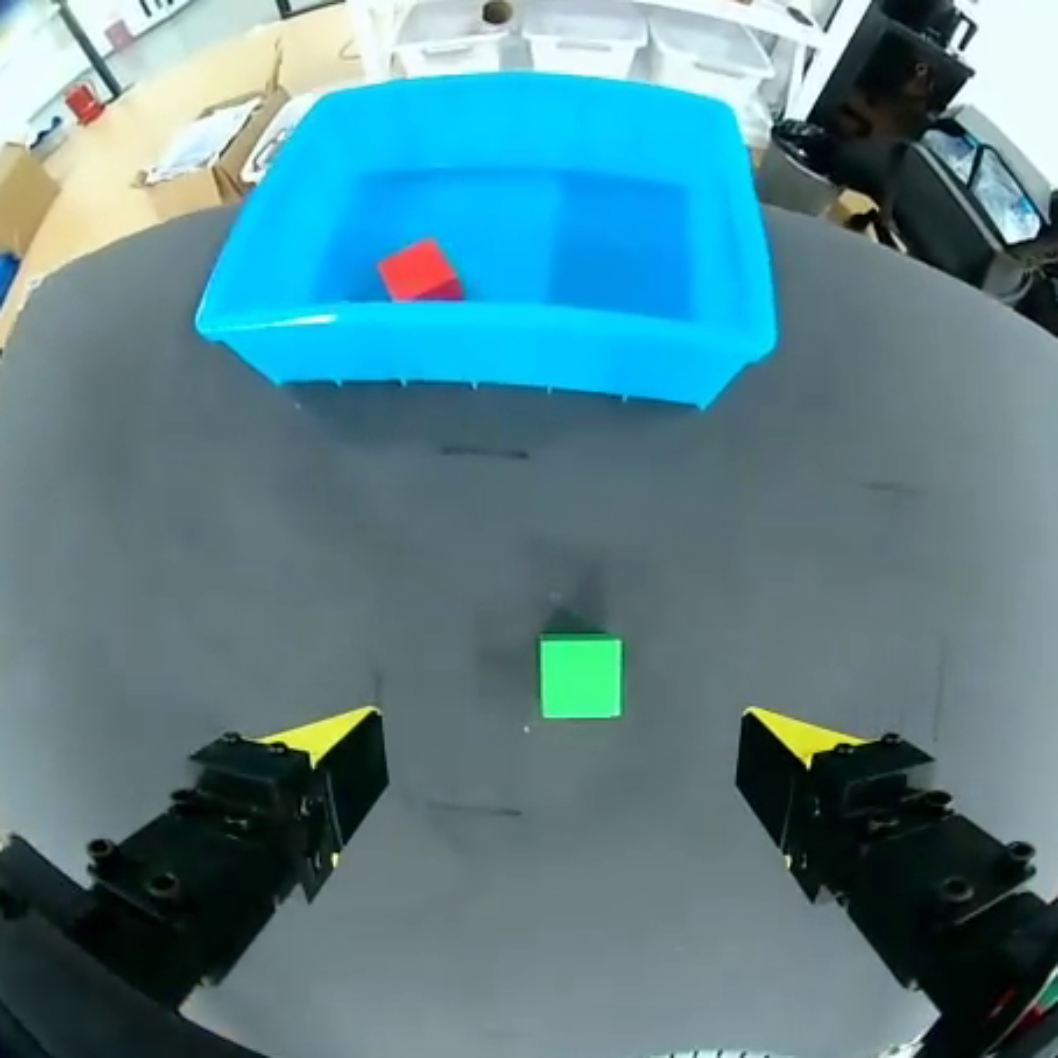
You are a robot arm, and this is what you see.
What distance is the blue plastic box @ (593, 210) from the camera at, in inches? 9 in
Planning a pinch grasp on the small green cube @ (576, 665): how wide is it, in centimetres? 3 cm
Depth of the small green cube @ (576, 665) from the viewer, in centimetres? 17 cm
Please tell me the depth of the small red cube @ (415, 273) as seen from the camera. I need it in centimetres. 18 cm
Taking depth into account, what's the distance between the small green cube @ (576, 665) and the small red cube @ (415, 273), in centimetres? 18 cm
